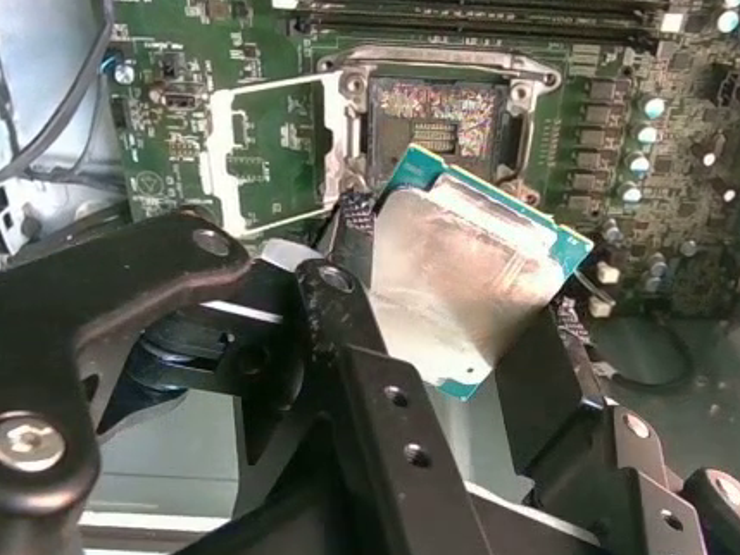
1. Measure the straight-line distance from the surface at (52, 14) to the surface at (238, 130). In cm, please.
Around 9.0 cm
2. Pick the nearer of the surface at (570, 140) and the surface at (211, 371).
The surface at (211, 371)
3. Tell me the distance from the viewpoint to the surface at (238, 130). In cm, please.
Around 31.3 cm
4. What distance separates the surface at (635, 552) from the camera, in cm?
Around 8.0 cm
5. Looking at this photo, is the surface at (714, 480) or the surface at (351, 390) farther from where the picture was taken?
The surface at (714, 480)
